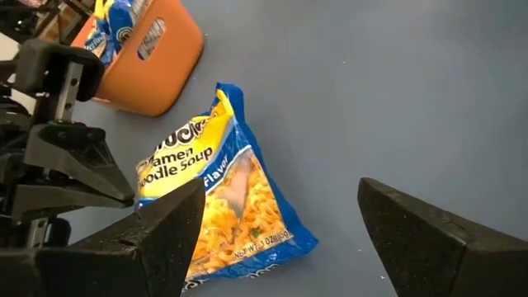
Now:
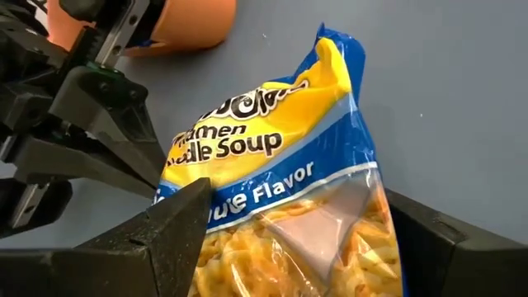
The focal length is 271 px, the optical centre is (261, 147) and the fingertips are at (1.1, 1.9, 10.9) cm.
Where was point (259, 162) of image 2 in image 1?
[203, 166]
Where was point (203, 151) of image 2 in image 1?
[171, 170]
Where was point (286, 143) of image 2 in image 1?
[214, 151]
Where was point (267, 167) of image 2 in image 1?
[207, 166]
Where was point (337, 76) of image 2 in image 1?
[226, 108]
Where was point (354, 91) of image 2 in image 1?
[237, 114]
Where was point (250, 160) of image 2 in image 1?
[198, 166]
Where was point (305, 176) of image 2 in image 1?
[226, 164]
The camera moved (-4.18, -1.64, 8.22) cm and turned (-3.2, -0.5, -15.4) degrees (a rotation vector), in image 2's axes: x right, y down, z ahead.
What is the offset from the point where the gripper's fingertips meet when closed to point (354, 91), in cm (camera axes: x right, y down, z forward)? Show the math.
In image 1: (237, 114)
Lens distortion: small
Corrected for the turn = (237, 114) rotated by (3.2, 0.5, 15.4) degrees = (251, 94)
Shift in x = 251 - 354 = -103 px
Pixels from centre = 251 - 261 = -10 px
Depth = (focal length × move right - pixels from centre × move ahead) / shift = (271 × (-4.18) - (-10) × 8.22) / (-103) = (-1132.78 - (-82.2)) / (-103) = -1050.58 / (-103) = 10.2 cm
Right of the camera = (x - centre x) × depth / focal length = (354 - 261) × 10.2 / 271 = 3.5 cm
Down from the camera = (y - centre y) × depth / focal length = (91 - 147) × 10.2 / 271 = -2.1 cm
Offset = (right, down, depth) - fingertips = (3.5, -2.1, 10.2) - (1.1, 1.9, 10.9) = (2.4, -4.0, -0.7) cm
Is that point where the fingertips would close? no
